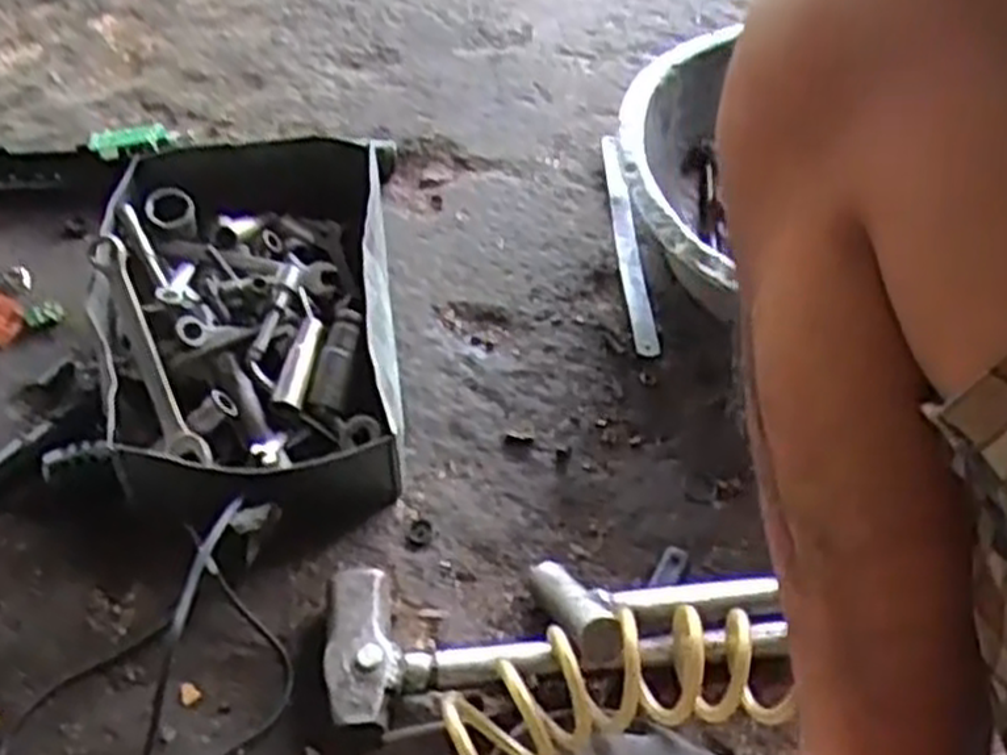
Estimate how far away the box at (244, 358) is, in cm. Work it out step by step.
Opposite edges: (201, 146), (201, 529)
Physical span: about 30.4 cm
Span in pixels = 529 - 146 = 383 px
Focal length: about 1020 px
Depth = focal length * physical span / span in pixels = 1020 * 30.4 / 383 = 81.0 cm
